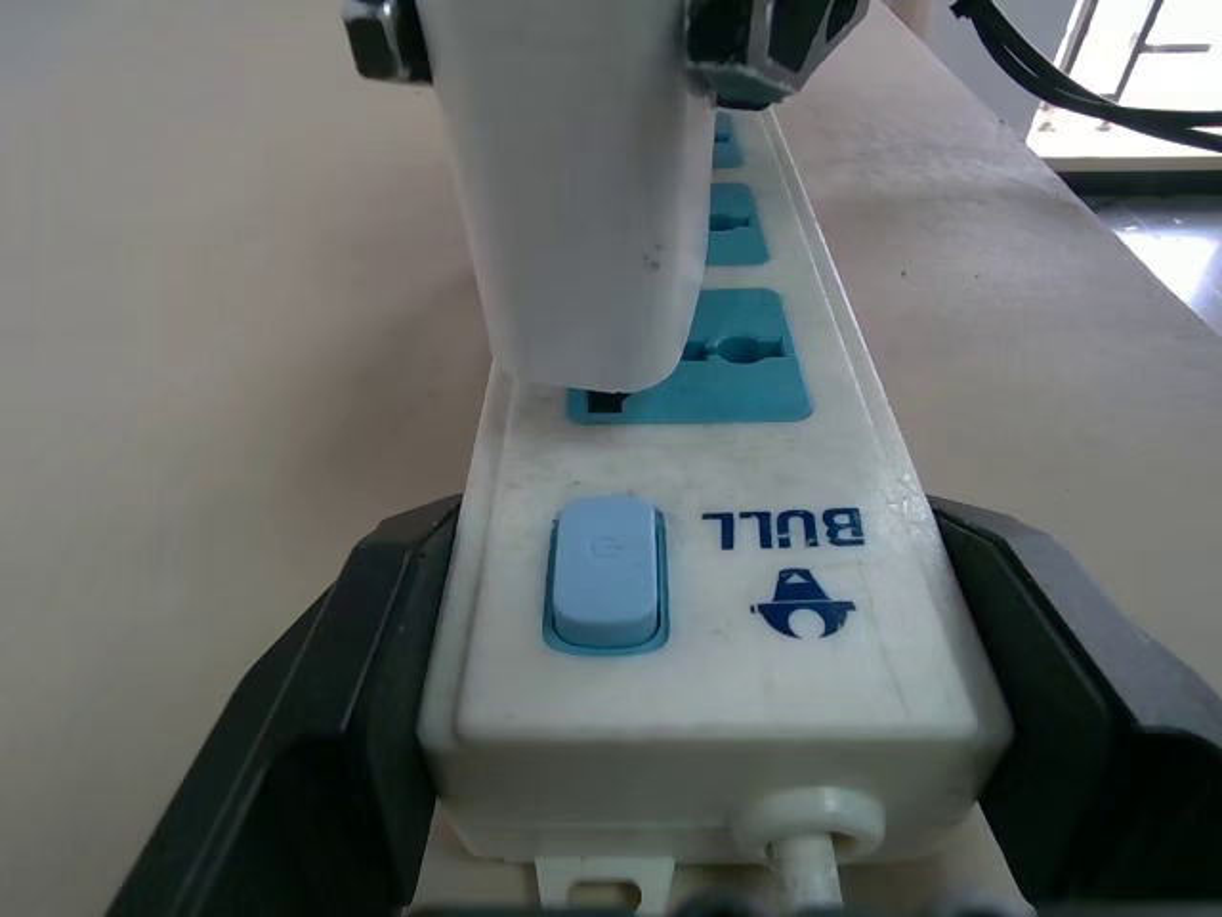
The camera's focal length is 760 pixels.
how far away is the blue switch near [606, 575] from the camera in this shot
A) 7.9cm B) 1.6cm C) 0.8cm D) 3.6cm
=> A
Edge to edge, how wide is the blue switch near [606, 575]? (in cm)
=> 1.2cm
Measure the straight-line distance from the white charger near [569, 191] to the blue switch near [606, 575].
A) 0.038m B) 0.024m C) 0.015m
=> A
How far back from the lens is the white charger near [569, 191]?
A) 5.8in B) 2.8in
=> B
